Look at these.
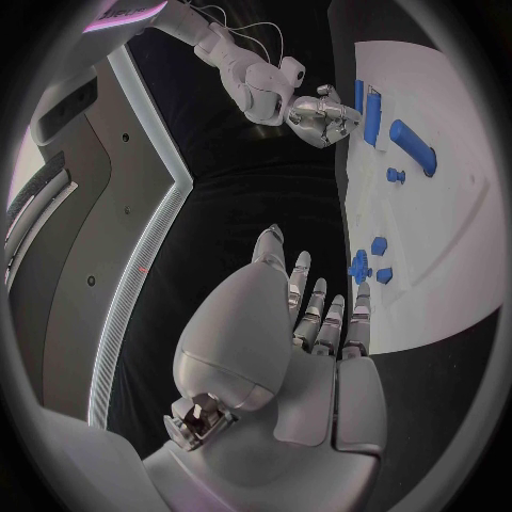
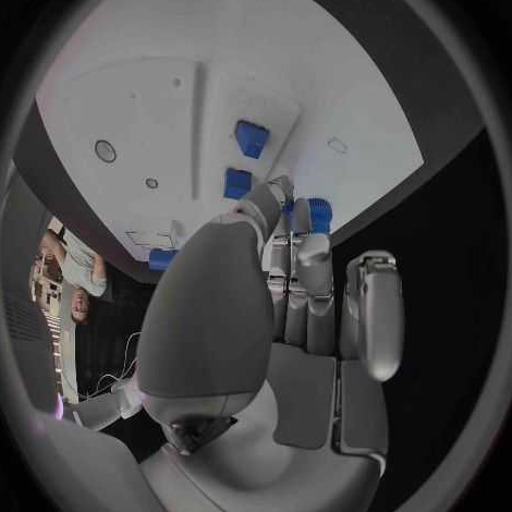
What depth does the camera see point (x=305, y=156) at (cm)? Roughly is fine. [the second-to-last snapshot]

106 centimeters

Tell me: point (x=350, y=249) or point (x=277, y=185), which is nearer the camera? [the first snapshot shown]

Point (x=350, y=249)

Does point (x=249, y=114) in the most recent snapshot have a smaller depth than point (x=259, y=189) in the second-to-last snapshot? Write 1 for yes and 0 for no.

1

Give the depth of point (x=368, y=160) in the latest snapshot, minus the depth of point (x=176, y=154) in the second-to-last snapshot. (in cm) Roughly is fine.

-136 centimeters

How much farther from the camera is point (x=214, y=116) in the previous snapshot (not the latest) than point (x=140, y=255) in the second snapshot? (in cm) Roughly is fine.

77 centimeters

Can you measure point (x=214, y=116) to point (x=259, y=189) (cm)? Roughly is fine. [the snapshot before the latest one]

72 centimeters

